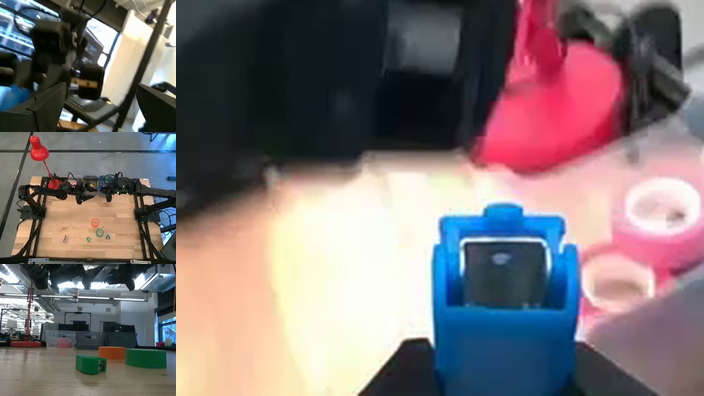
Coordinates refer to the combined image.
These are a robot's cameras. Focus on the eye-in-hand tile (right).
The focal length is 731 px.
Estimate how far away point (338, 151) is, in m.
0.154
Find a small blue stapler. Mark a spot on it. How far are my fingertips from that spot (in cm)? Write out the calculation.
Where the fingertips would meet: pixel (499, 374), depth ≈ 10.9 cm
Small blue stapler: pixel (503, 305), depth ≈ 9.3 cm
Forward = object depth - fingertip depth = 9.3 - 10.9 = -1.6 cm
Right of the fingertips ≈ -0.1 cm
Down from the fingertips ≈ -1.1 cm
Total distance = √(forward² + right² + down²) = √((-1.6)² + (-0.1)² + (-1.1)²) = 1.9 cm
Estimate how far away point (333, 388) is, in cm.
46.9
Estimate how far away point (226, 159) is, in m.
0.120
